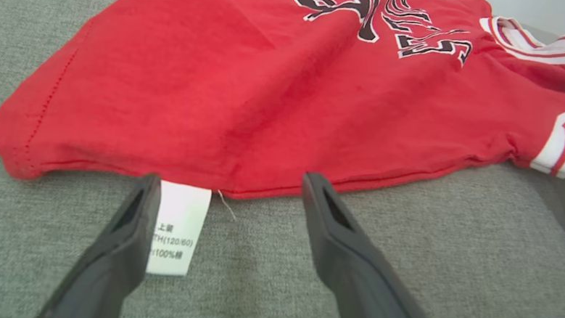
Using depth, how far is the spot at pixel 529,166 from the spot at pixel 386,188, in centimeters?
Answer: about 10.0 centimeters
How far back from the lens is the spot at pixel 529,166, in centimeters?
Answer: about 22.2 centimeters
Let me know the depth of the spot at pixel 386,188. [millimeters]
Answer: about 180 millimeters
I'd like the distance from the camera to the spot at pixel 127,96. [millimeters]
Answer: about 128 millimeters
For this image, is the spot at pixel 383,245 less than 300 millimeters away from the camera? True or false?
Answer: true
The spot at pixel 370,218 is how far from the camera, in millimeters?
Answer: about 167 millimeters
